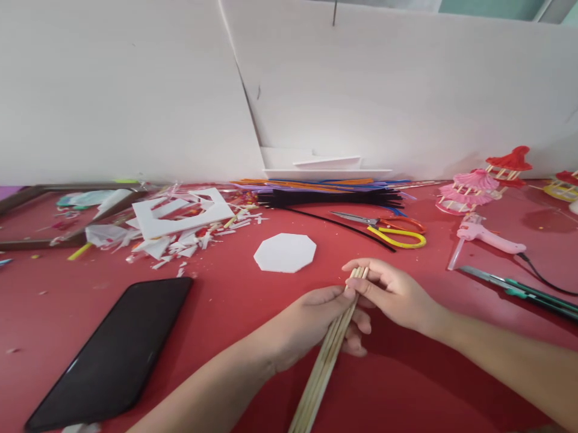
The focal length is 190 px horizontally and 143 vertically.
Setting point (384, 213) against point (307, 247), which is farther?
point (384, 213)

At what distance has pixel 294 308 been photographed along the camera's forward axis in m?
0.199

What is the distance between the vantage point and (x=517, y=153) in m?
0.317

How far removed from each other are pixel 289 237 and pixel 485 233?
1.235 ft

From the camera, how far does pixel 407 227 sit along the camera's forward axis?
1.120 ft

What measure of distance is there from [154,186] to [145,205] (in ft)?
0.483

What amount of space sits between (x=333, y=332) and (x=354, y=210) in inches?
11.58

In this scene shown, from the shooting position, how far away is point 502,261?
0.253 meters

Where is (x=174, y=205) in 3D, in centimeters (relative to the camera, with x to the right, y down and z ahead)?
(-22.4, -3.1, 46.9)

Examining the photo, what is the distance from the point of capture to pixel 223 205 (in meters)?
0.452

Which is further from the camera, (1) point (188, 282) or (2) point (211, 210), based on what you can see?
(2) point (211, 210)

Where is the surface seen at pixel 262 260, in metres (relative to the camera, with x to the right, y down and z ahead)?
(-0.039, 0.095, 0.332)

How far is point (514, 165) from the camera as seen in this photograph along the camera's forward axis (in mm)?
322

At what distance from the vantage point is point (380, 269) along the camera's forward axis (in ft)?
0.712

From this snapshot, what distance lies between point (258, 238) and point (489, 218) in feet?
1.750

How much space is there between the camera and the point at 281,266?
0.317 metres

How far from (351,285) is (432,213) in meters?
0.322

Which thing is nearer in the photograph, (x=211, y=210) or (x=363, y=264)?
(x=363, y=264)

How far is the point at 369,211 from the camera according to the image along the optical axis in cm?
40.5

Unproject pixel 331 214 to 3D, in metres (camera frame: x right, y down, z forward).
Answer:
(0.092, -0.006, 0.401)

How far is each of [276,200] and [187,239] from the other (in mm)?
188
